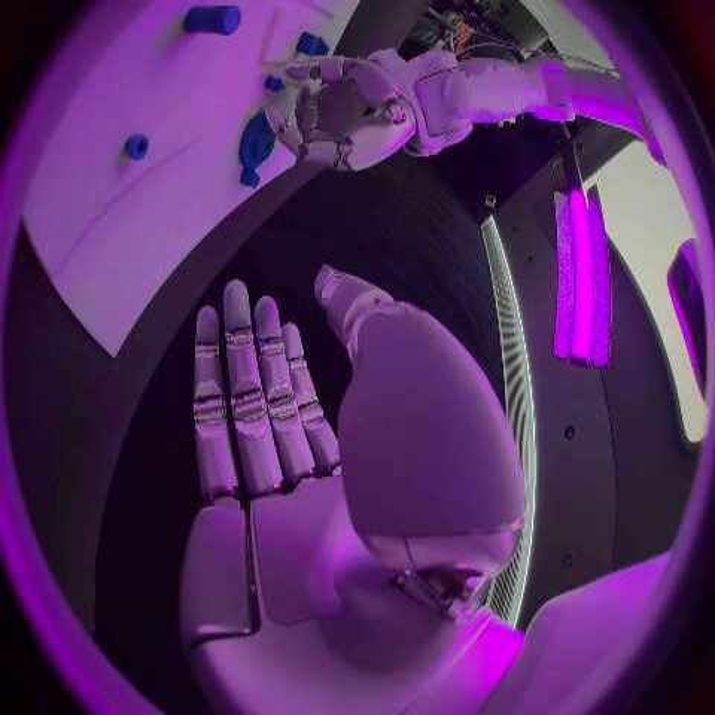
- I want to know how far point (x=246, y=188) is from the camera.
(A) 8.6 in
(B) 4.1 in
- (A)
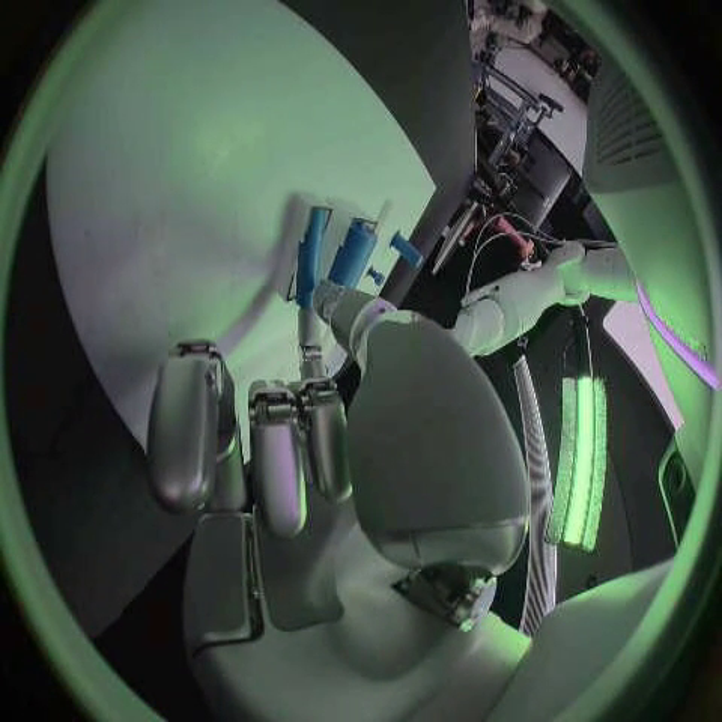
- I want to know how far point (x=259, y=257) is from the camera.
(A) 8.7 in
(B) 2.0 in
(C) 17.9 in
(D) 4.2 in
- (D)
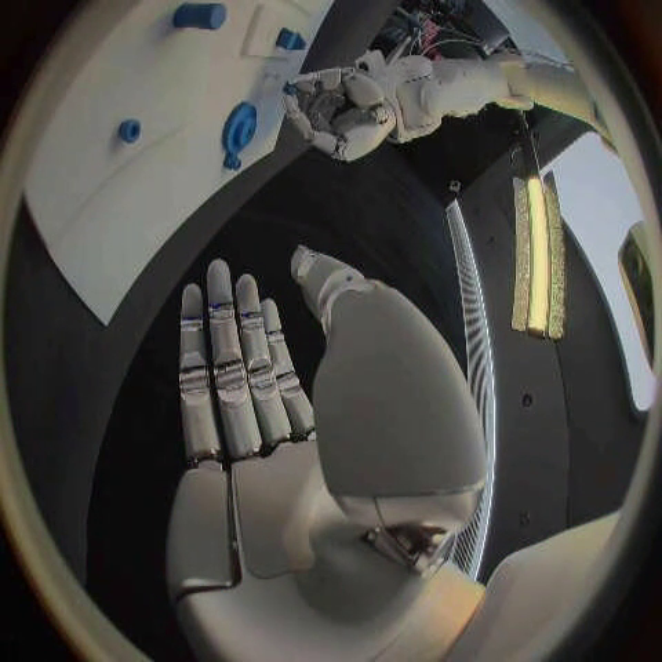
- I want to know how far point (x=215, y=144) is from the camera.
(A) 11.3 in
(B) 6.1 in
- (B)
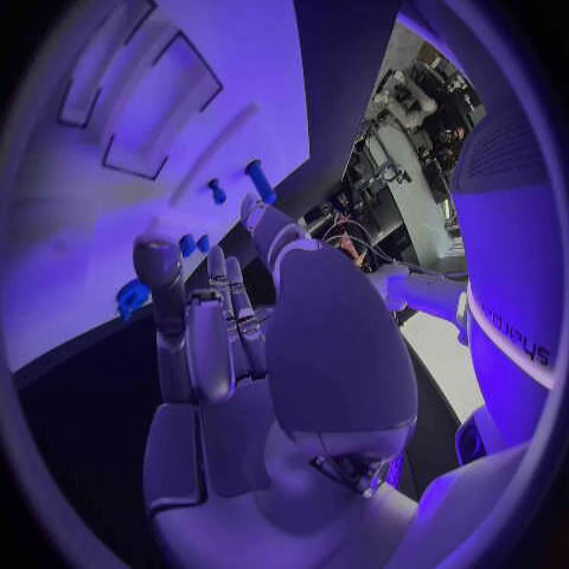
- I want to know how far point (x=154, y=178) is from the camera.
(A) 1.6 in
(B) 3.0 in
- (B)
